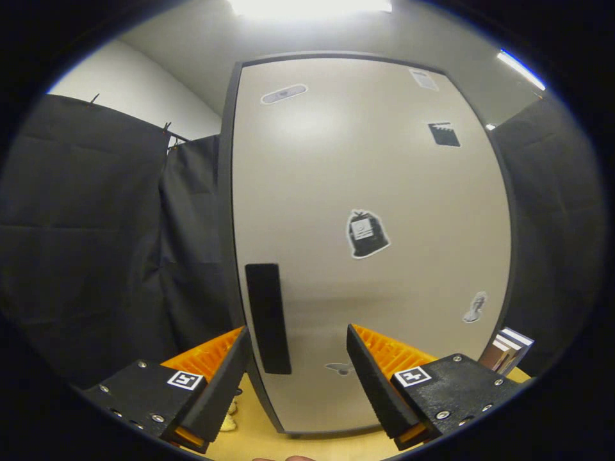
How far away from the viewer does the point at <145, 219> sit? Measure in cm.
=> Depth: 84.7cm.
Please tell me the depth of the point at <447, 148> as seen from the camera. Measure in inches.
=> The depth is 7.4in.
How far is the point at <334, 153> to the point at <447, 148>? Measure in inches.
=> I'd say 5.5in.
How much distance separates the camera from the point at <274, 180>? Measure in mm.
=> Its depth is about 194mm.
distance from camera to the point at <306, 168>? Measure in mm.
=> Approximately 193mm.
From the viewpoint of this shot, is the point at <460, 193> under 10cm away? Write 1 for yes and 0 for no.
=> 0
